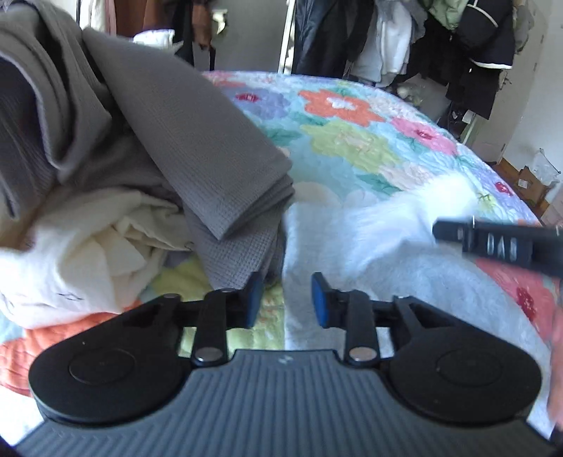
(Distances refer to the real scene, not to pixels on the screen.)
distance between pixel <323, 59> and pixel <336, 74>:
0.11 metres
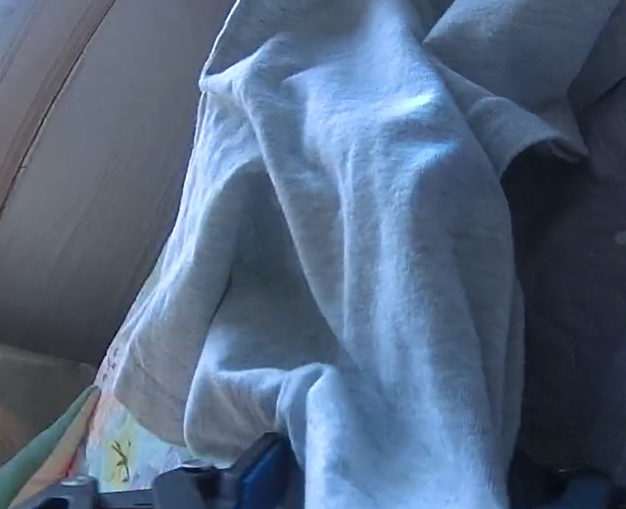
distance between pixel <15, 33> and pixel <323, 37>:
0.76 metres
